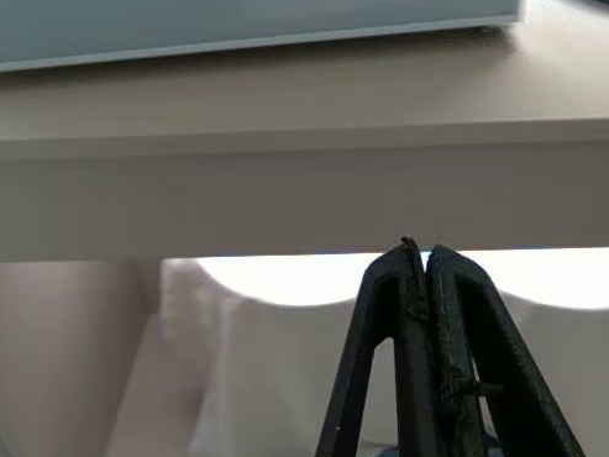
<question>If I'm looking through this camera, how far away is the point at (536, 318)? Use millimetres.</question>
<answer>Depth: 690 millimetres.</answer>
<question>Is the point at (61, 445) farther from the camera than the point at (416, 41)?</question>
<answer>yep</answer>
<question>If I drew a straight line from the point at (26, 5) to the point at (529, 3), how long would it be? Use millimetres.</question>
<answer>Roughly 330 millimetres.</answer>
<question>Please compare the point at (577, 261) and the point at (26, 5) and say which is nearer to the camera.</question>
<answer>The point at (26, 5) is nearer.</answer>
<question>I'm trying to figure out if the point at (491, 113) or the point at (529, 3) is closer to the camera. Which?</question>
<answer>Going with the point at (491, 113).</answer>
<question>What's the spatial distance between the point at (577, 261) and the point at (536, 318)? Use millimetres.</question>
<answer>Roughly 69 millimetres in a straight line.</answer>
